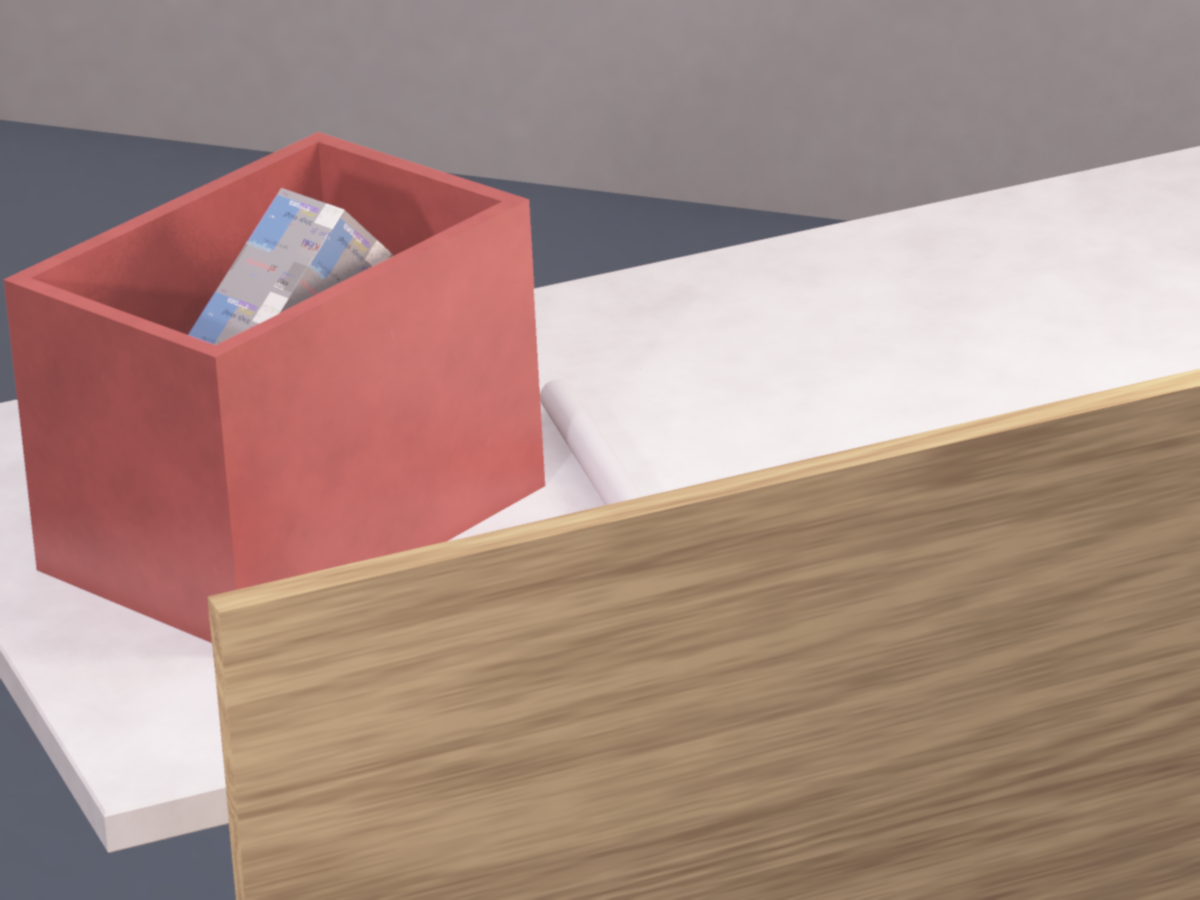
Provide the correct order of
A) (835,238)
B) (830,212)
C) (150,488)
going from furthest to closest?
1. (830,212)
2. (835,238)
3. (150,488)

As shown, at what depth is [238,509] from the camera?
126.90 inches

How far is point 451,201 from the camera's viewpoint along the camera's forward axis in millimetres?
3397

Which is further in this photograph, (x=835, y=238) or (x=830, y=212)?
(x=830, y=212)

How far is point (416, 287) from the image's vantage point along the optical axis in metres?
3.298

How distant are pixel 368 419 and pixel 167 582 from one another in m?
0.172

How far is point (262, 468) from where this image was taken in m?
3.230

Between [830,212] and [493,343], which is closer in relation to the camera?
[493,343]

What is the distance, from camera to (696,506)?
108.20 inches

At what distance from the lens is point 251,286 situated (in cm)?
329.9

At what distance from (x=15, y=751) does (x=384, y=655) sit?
7.551ft

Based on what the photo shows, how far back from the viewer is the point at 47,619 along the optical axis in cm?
332.4

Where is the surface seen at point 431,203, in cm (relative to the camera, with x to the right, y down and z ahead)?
(-11.6, -17.0, 341.2)

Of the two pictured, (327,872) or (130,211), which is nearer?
(327,872)

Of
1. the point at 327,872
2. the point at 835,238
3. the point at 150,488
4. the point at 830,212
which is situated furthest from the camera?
the point at 830,212

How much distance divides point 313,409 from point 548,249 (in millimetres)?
2725

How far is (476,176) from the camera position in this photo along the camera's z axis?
20.243 ft

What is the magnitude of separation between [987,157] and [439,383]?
2.627m

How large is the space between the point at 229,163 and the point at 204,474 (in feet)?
10.015

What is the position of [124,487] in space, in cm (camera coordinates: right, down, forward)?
(-31.6, 2.5, 328.4)

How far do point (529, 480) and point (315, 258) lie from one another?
0.861ft

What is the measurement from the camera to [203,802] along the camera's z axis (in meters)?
3.119

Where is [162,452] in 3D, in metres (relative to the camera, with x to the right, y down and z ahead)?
(-0.287, 0.002, 3.242)
